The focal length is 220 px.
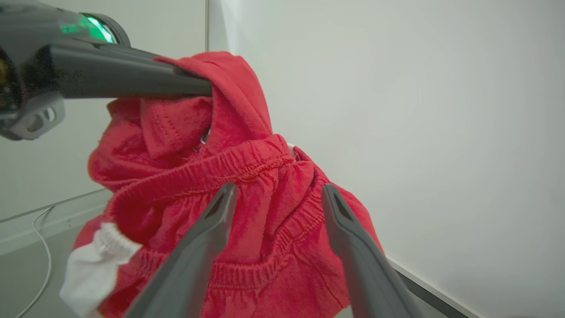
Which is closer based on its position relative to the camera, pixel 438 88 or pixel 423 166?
pixel 438 88

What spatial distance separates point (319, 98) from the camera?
51.4 cm

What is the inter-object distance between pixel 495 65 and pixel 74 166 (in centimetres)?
87.5

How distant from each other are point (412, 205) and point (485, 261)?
0.164m

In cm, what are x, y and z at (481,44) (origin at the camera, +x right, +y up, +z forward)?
(30.5, 20.0, 30.9)

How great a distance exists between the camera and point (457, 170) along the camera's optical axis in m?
0.386

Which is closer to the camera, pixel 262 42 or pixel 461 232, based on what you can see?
pixel 461 232

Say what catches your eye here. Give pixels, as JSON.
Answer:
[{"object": "elastic waistband", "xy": [221, 172]}]

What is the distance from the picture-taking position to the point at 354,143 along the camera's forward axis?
49.0 centimetres

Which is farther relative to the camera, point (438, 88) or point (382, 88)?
point (382, 88)

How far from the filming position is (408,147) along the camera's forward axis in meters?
0.429

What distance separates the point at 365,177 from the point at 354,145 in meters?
0.078

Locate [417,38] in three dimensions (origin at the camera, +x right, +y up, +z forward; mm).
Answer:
(237, 239, 364)

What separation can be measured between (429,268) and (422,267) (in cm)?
1.3

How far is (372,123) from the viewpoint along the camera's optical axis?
0.459 m

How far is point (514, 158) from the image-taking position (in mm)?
323

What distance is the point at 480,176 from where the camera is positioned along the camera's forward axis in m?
0.363

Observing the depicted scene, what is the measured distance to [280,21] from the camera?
20.01 inches
